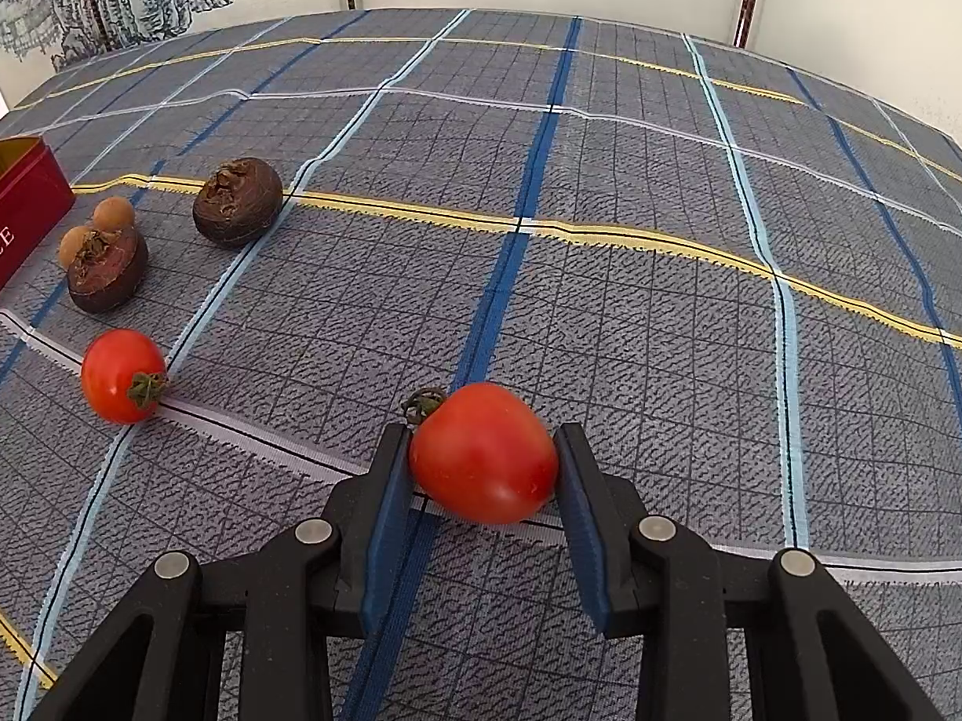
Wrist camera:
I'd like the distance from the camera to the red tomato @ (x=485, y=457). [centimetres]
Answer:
10.0 centimetres
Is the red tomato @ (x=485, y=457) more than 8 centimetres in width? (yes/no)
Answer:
No
